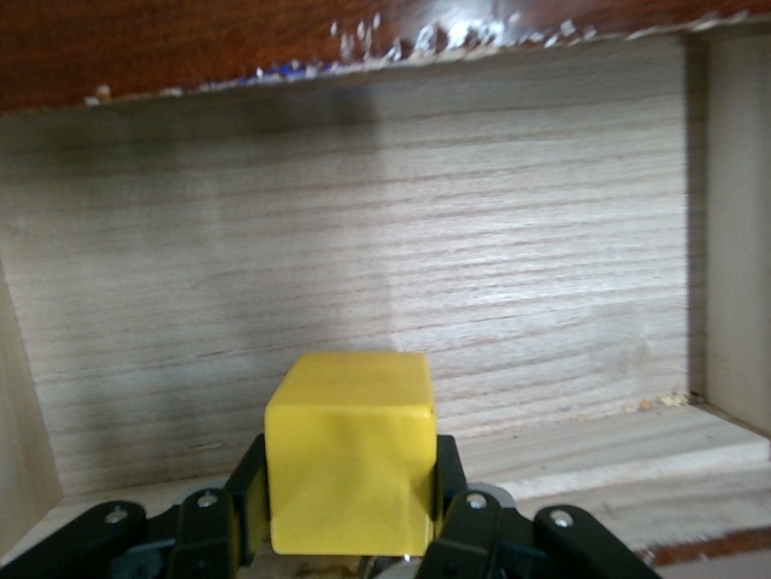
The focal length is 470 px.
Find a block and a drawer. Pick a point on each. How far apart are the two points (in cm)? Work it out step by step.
Block: pixel (352, 448), depth ≈ 13.6 cm
Drawer: pixel (362, 241), depth ≈ 19.6 cm
Difference across the image ≈ 6.6 cm
Depth difference = 19.6 - 13.6 = 6.0 cm
Straight-line distance = √(difference across the image² + depth difference²) = √(6.6² + 6.0²) = 8.9 cm
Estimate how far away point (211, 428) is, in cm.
20.3
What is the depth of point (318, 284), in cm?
19.7
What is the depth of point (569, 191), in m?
0.20
